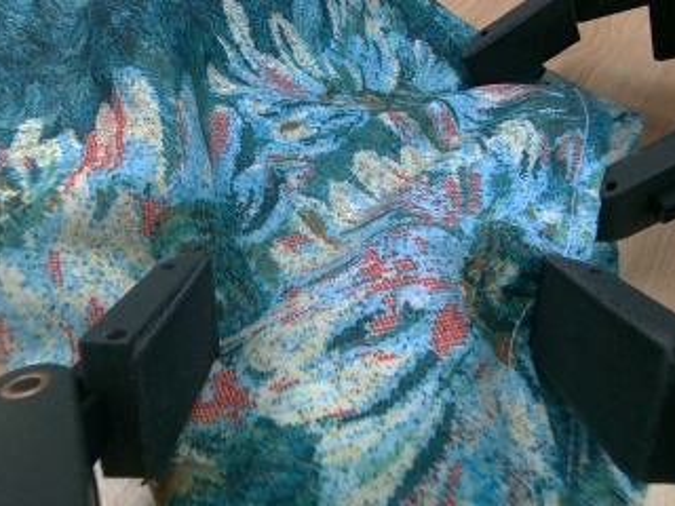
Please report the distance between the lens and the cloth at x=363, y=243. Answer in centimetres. Maybe 8.8 cm.
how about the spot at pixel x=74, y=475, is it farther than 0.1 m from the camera No.
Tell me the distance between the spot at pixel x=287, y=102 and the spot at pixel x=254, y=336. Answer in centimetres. ~7.6 cm
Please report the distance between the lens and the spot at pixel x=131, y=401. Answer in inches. Somewhere near 2.5 in.
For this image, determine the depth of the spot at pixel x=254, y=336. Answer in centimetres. Roughly 8.5 cm from the viewpoint.
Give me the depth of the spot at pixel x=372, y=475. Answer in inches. About 2.9 in from the camera.
